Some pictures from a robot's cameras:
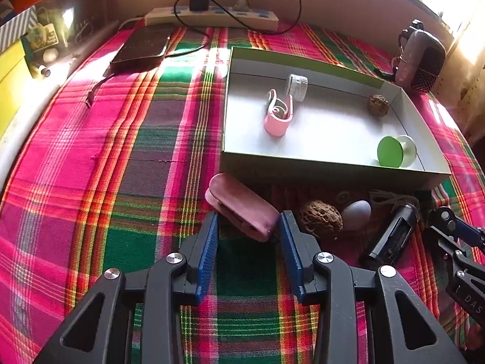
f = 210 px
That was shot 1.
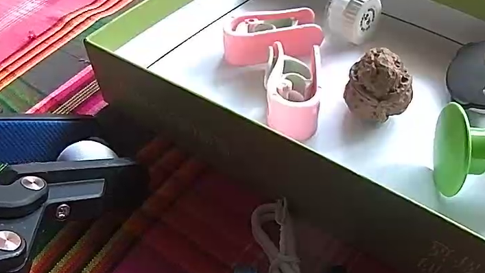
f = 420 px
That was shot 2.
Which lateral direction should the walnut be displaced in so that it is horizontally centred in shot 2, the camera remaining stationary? Left
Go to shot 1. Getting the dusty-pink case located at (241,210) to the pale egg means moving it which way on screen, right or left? Right
